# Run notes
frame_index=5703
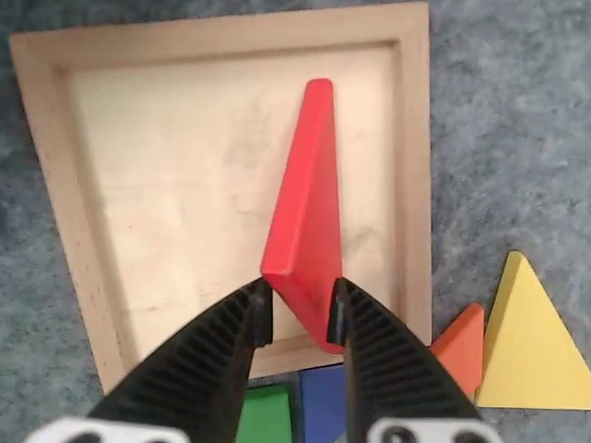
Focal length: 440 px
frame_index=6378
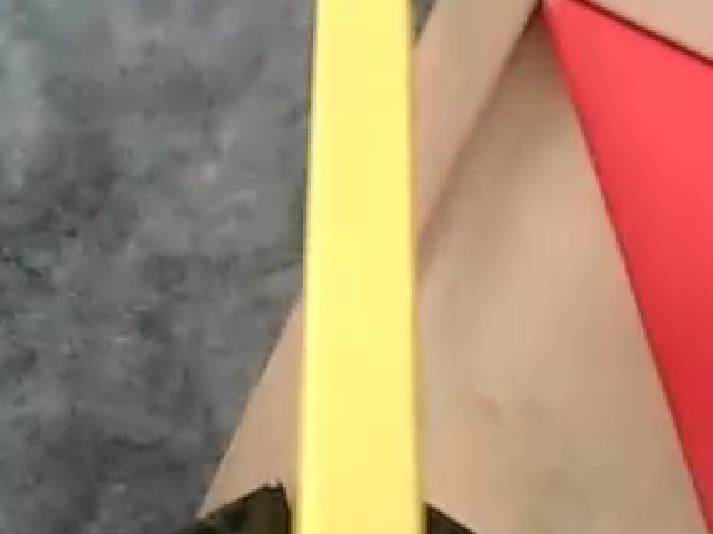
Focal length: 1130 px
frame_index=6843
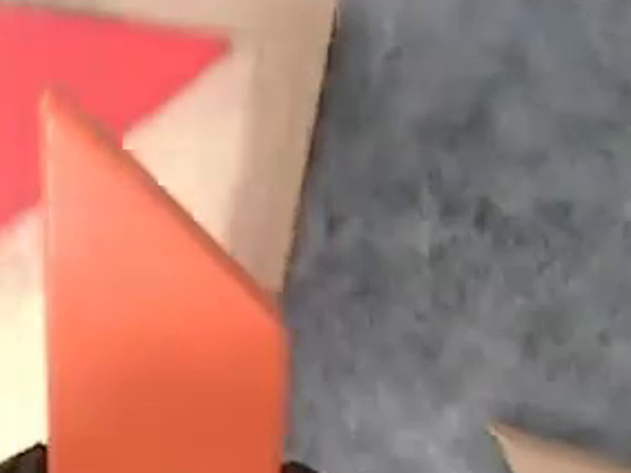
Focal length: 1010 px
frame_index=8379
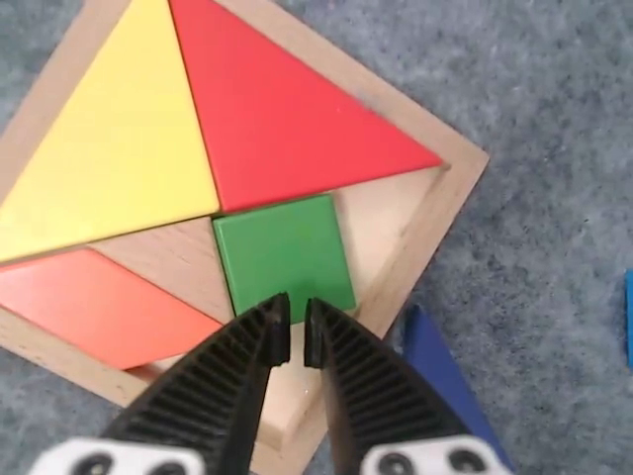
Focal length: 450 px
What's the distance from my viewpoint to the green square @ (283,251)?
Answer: approx. 13.0 cm
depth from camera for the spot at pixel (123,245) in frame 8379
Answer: approx. 12.5 cm
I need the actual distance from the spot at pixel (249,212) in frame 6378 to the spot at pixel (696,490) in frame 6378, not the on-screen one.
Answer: approx. 6.1 cm
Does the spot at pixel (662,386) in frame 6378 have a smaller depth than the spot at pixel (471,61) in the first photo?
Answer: yep
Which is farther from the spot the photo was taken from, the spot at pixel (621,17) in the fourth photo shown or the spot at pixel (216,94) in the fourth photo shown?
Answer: the spot at pixel (621,17) in the fourth photo shown
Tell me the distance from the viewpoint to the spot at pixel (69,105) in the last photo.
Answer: approx. 12.1 cm
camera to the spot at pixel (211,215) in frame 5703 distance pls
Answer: approx. 15.7 cm
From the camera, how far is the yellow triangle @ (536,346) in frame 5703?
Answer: approx. 19.0 cm
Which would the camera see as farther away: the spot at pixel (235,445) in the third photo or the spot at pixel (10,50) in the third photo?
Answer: the spot at pixel (10,50) in the third photo
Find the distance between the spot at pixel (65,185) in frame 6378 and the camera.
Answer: approx. 13.9 cm
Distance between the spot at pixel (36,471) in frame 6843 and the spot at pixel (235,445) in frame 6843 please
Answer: approx. 2.4 cm
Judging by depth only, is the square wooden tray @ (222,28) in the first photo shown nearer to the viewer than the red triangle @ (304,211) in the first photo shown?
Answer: nope
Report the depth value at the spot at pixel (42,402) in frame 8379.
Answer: approx. 13.2 cm
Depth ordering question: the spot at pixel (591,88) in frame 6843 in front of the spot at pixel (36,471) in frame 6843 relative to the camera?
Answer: nope
